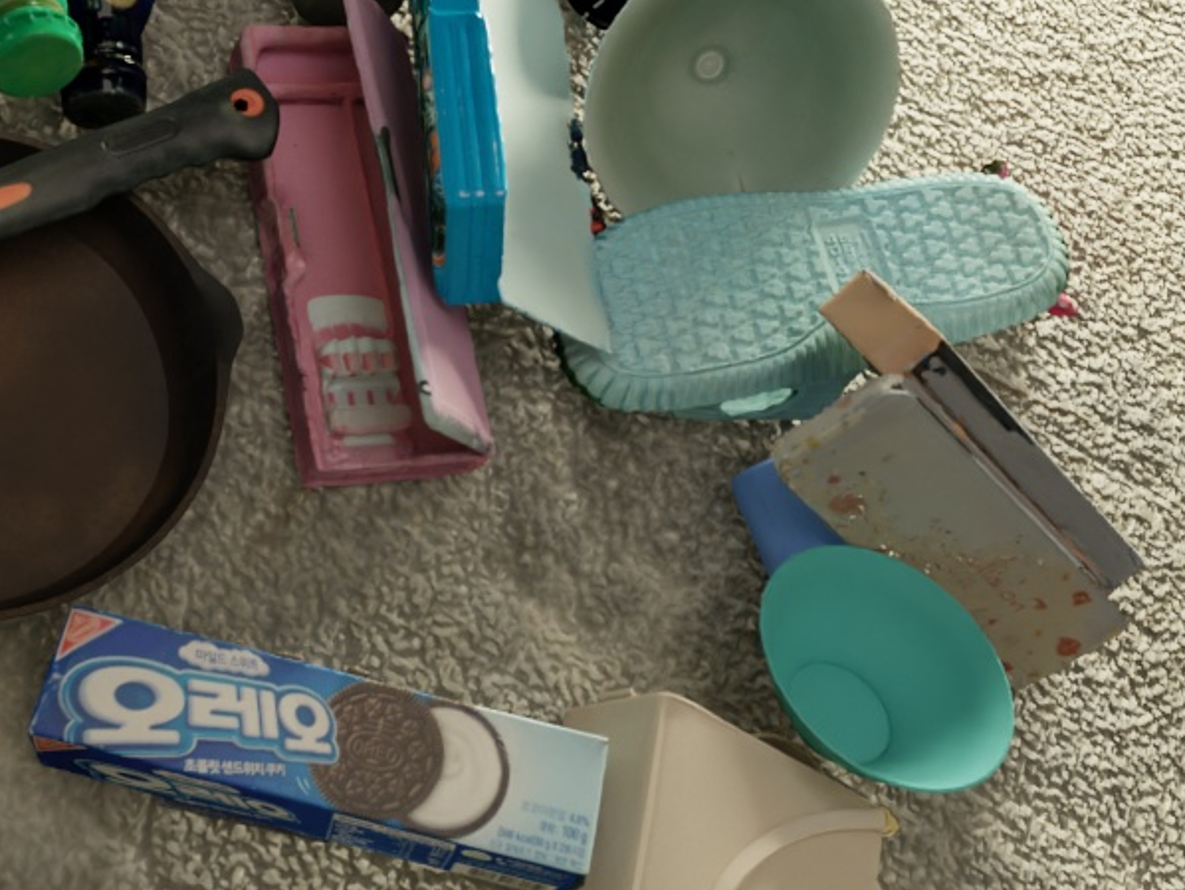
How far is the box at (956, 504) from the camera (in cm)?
87.7
